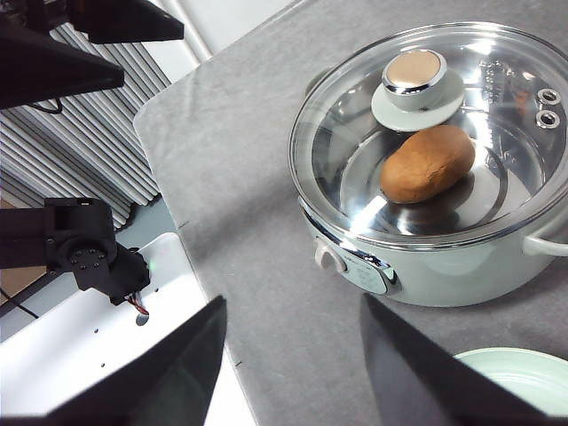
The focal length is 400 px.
Q1. Estimate where the lid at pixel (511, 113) is relative to the camera in 3D, returning x, y, z in centimetres with axes x right, y down, z forward.
A1. (20.2, -9.1, 37.1)

Q2. Report x, y, z in centimetres for the potato, relative to the camera, with axes x right, y down, z forward.
A2. (13.0, -5.0, 36.0)

